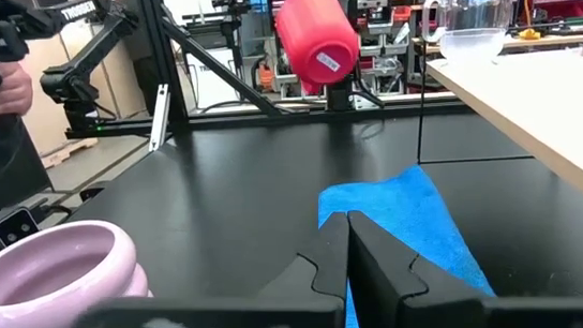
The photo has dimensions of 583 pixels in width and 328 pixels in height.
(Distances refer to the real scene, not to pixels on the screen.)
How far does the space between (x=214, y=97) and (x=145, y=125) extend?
2.951 metres

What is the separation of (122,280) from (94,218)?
1.001 feet

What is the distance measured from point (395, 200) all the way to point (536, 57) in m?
0.243

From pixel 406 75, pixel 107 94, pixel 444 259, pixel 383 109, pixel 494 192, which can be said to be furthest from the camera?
pixel 107 94

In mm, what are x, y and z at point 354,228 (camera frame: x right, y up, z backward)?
(16, -17, -88)

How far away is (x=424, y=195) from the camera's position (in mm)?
402

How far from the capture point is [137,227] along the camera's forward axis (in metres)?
0.437

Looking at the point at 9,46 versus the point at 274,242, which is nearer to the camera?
the point at 274,242

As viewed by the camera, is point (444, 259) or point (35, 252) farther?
point (444, 259)

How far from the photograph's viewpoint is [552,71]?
1.093 ft

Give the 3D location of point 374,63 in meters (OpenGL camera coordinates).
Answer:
(0.551, 0.661, -2.272)

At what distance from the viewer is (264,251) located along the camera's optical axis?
1.197 ft

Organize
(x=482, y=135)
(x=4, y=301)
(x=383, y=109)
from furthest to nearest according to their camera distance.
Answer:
(x=383, y=109) → (x=482, y=135) → (x=4, y=301)

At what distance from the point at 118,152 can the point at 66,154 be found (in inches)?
16.74

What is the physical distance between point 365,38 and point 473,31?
6.574 feet

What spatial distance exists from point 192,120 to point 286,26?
45.6 cm

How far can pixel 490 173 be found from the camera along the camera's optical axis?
455 mm

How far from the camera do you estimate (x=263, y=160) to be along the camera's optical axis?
0.588 m

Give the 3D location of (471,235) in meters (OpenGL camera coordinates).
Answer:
(0.184, -0.073, -0.345)

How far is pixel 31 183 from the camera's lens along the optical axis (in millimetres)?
2592

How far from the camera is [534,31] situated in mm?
2146

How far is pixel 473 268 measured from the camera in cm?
28.9
